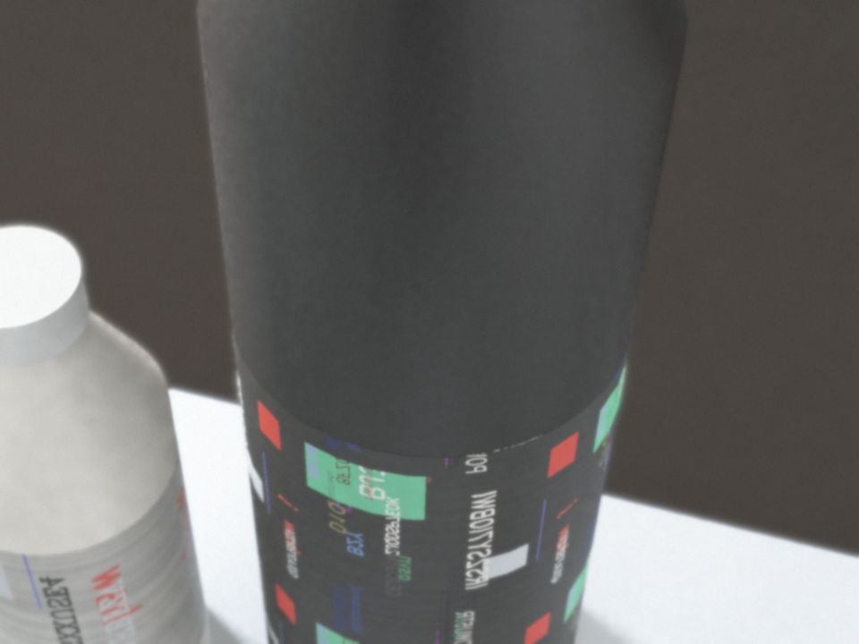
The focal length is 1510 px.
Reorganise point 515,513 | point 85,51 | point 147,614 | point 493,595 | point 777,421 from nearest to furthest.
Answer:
point 515,513 < point 493,595 < point 147,614 < point 85,51 < point 777,421

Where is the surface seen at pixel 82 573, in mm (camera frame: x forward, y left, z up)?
(363, 83, -60)

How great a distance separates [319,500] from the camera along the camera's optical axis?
32.4cm

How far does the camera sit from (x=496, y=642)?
36.1cm

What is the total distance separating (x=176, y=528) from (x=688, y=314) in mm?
589

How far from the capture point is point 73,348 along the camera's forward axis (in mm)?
335

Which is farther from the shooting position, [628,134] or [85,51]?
[85,51]

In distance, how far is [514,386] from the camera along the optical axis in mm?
289

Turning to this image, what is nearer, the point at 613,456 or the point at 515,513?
the point at 515,513

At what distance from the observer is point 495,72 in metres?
0.238

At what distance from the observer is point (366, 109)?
0.792 ft

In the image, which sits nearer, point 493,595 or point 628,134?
point 628,134

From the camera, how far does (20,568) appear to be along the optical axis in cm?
36.0

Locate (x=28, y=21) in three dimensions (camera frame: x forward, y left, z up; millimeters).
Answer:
(903, 240, 180)

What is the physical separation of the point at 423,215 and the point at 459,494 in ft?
0.264

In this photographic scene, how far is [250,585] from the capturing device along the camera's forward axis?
46.0 cm

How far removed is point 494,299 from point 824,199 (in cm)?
60.3

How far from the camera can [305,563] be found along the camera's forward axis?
34.8 centimetres

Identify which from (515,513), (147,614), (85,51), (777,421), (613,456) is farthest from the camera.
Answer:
(613,456)

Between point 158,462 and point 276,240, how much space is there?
0.351 ft

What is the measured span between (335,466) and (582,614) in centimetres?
16.9

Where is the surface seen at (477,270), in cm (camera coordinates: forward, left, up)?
(26.2, -0.8, 0.9)

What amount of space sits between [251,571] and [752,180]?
0.466 m
